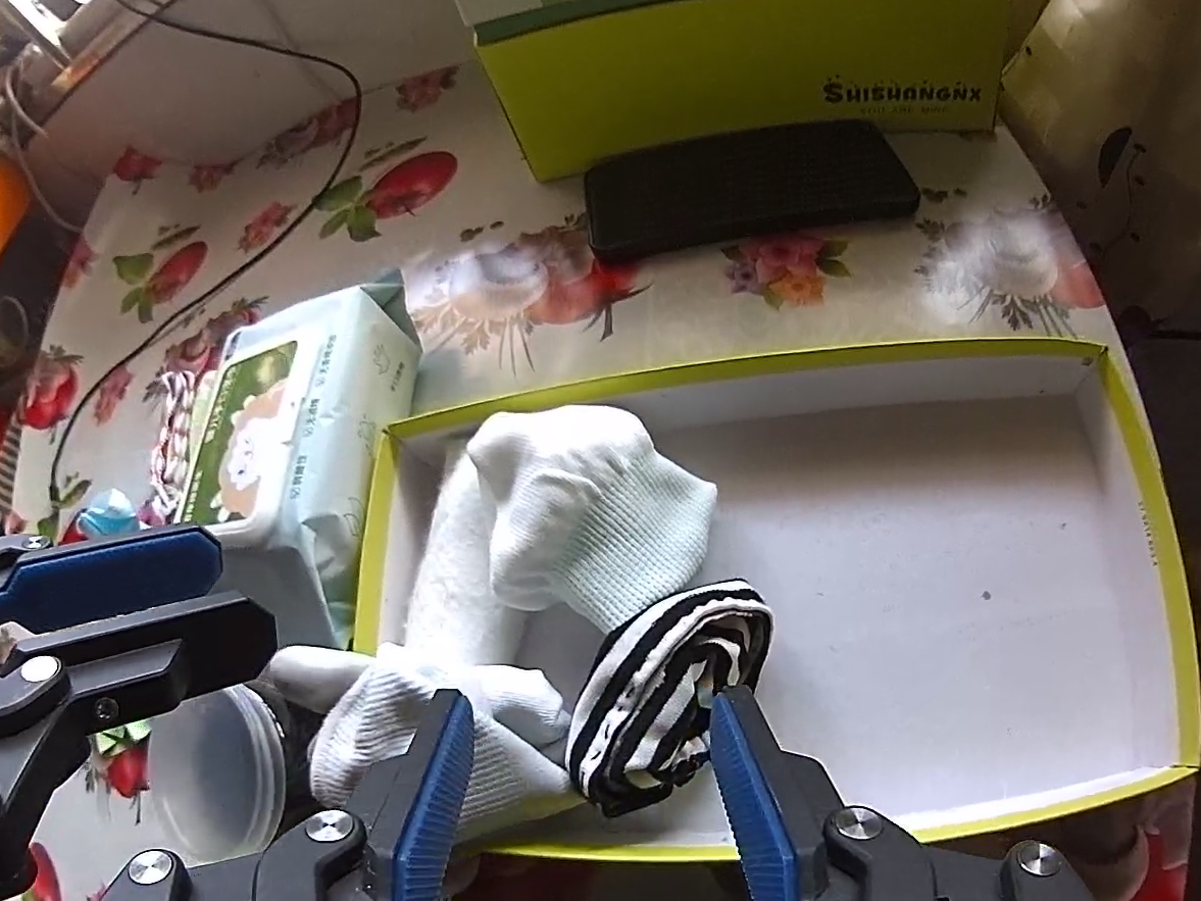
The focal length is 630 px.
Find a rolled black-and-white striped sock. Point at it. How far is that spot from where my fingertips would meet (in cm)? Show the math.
Where the fingertips would meet: at (592, 714), depth ≈ 12.9 cm
Rolled black-and-white striped sock: at (671, 676), depth ≈ 16.8 cm
Ahead = object depth − fingertip depth = 16.8 − 12.9 = 3.9 cm
Right of the fingertips ≈ 2.2 cm
Down from the fingertips ≈ 0.0 cm
Straight-line distance = √(ahead² + right² + down²) = √(3.9² + 2.2² + 0.0²) = 4.5 cm
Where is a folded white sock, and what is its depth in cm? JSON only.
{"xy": [590, 512], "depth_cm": 18.7}
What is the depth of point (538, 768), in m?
0.163
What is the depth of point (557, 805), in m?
0.171
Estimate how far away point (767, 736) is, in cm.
10.1
